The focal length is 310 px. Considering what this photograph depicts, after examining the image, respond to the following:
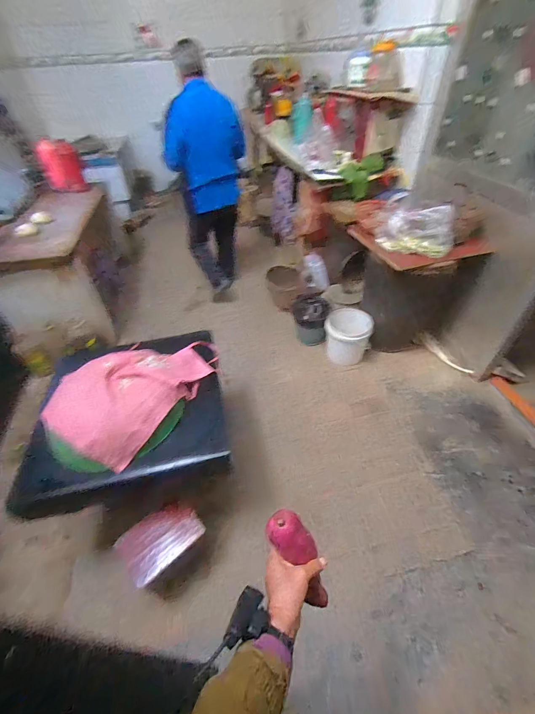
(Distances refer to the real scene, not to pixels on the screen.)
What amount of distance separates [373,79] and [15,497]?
2.791 meters

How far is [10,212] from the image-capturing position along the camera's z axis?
1922 millimetres

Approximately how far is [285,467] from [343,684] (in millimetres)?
768

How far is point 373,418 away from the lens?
1736 mm

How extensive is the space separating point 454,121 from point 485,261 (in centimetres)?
82.4

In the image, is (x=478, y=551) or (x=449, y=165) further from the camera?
(x=449, y=165)

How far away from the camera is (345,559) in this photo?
1273mm

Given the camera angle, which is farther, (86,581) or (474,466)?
(474,466)

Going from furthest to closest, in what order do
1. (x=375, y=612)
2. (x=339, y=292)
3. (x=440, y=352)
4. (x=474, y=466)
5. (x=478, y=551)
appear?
(x=339, y=292) → (x=440, y=352) → (x=474, y=466) → (x=478, y=551) → (x=375, y=612)

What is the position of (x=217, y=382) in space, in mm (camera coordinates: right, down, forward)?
(-209, 107, 1306)

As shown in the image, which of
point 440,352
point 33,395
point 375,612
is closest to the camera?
point 375,612

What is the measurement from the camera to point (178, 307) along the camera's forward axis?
2478 millimetres

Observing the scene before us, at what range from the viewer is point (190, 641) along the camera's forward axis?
3.750 ft

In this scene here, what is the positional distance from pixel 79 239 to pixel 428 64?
2.278m

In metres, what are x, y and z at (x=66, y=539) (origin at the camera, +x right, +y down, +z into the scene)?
(-0.805, 0.729, 1.246)

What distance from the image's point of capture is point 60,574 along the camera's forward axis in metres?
1.214

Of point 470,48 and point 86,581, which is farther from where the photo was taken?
point 470,48

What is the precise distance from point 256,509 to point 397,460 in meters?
0.740

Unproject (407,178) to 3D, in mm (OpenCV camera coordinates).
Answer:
(909, -1156, 2022)

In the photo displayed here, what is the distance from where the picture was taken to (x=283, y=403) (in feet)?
5.842

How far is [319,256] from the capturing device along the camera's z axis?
2233 millimetres

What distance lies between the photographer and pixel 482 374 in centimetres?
190.0

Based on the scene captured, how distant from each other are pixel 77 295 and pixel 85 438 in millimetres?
1330
